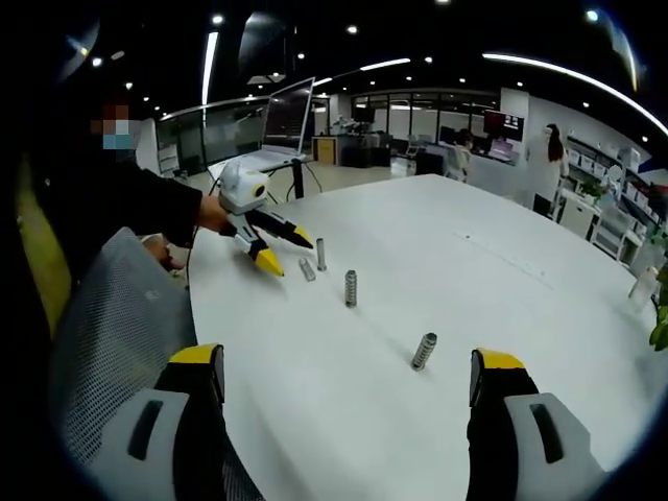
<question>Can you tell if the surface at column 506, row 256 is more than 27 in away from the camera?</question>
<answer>no</answer>
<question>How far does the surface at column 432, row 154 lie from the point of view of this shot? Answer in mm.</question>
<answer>3969 mm</answer>
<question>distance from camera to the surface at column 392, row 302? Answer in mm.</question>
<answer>315 mm</answer>
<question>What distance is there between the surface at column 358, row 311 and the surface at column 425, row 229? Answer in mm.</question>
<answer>314 mm</answer>
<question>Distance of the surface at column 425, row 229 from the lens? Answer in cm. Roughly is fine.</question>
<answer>52 cm</answer>
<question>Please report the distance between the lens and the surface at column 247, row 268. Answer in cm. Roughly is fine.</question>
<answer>39 cm</answer>
